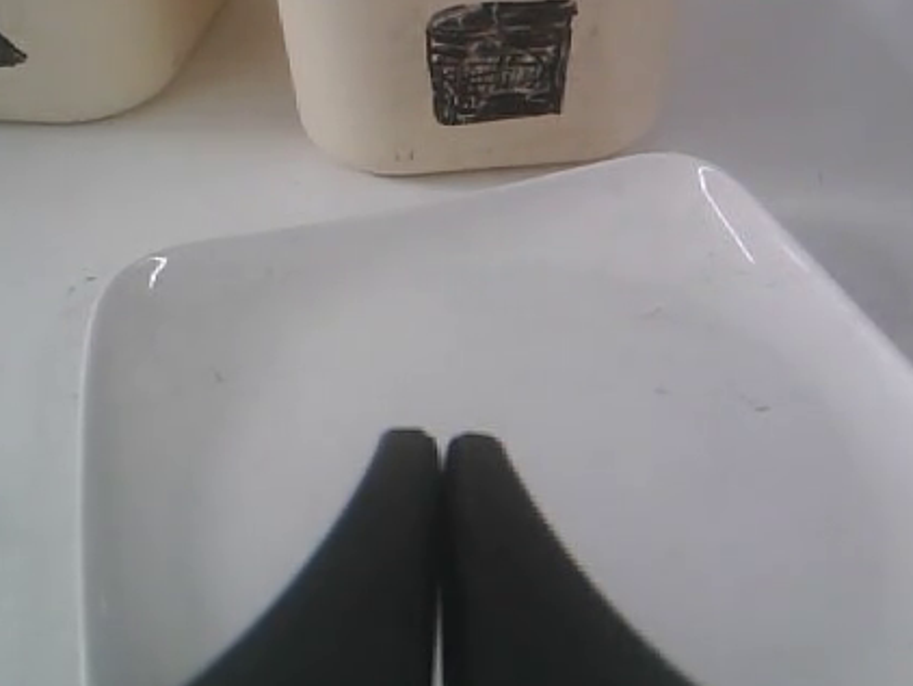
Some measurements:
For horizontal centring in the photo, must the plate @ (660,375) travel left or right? Left
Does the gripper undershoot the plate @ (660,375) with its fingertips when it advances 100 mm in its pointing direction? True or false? True
